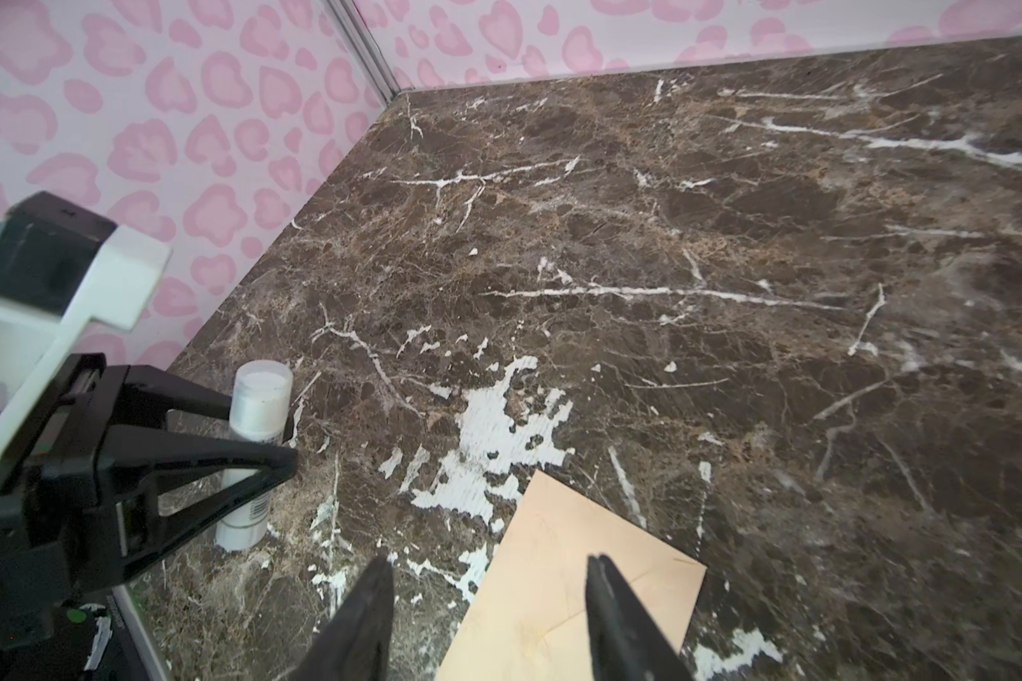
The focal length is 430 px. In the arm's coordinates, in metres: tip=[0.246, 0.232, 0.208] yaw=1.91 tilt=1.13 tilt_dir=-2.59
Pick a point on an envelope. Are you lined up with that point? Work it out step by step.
Envelope: pixel (520, 639)
Spot straight below the gripper: (625, 592)
Offset right in the picture ≈ -0.063 m
Offset up in the picture ≈ -0.020 m
Picture right, in the arm's axes = (cos(yaw), sin(yaw)) = (cos(1.91), sin(1.91)) = (-0.333, 0.943)
Picture up, in the arm's axes = (-sin(yaw), cos(yaw)) = (-0.943, -0.333)
Move = offset right × picture right + offset up × picture up = -0.063 × (-0.333, 0.943) + (-0.020) × (-0.943, -0.333) = (0.040, -0.053) m
Target = tip + move = (0.246, 0.232) + (0.040, -0.053) = (0.286, 0.179) m
Distance to move = √(0.040² + (-0.053)²) = 0.066 m
Lined up (within 0.02 m)? 0.066 ≥ 0.02, so no
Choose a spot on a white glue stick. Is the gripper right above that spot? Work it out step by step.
White glue stick: pixel (262, 379)
Spot straight below the gripper: (625, 592)
Offset right in the picture ≈ -0.136 m
Offset up in the picture ≈ 0.081 m
Picture right, in the arm's axes = (cos(yaw), sin(yaw)) = (cos(1.91), sin(1.91)) = (-0.333, 0.943)
Picture up, in the arm's axes = (-sin(yaw), cos(yaw)) = (-0.943, -0.333)
Move = offset right × picture right + offset up × picture up = -0.136 × (-0.333, 0.943) + 0.081 × (-0.943, -0.333) = (-0.031, -0.155) m
Target = tip + move = (0.246, 0.232) + (-0.031, -0.155) = (0.215, 0.077) m
Distance to move = √((-0.031)² + (-0.155)²) = 0.158 m
Lined up (within 0.02 m)? 0.158 ≥ 0.02, so no
